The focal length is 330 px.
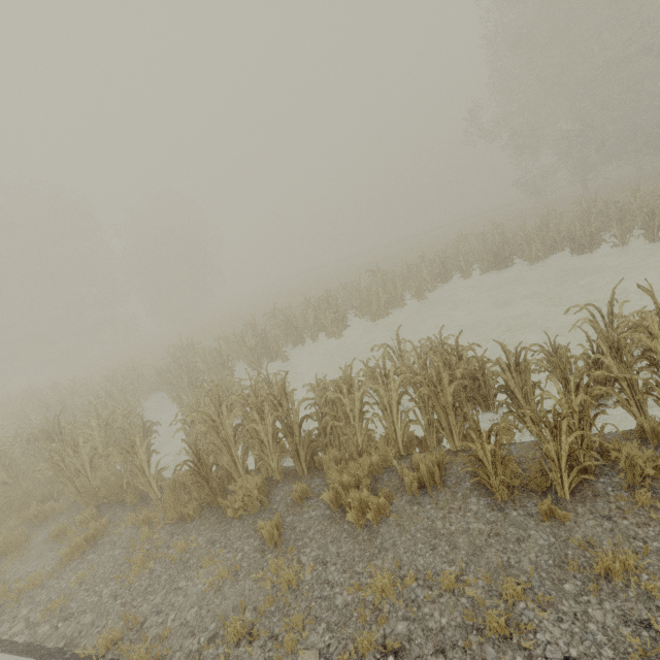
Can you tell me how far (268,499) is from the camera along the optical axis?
5535 millimetres

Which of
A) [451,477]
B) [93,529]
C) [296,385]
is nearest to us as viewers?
[451,477]

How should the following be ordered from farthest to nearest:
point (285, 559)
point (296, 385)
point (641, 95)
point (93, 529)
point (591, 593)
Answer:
point (641, 95) > point (296, 385) > point (93, 529) > point (285, 559) > point (591, 593)

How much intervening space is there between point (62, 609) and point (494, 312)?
13390 mm

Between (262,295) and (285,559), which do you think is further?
(262,295)

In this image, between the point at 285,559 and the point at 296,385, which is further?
the point at 296,385

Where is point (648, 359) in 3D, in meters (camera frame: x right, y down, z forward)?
(3.89, 0.36, 4.03)

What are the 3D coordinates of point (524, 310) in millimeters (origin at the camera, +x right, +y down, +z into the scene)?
(6793, -667, 11531)

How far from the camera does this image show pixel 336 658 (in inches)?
121

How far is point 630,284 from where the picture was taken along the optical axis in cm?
1063

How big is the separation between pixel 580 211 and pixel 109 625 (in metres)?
20.5

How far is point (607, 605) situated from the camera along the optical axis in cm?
279

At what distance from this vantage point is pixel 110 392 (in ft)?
41.0

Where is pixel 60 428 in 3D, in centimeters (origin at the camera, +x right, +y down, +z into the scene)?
(-665, 243, 814)

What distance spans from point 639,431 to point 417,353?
3.62 m

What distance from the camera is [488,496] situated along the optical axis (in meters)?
4.17

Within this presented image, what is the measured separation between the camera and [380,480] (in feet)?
16.7

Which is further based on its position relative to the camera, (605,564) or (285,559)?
(285,559)

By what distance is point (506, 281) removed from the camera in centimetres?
1541
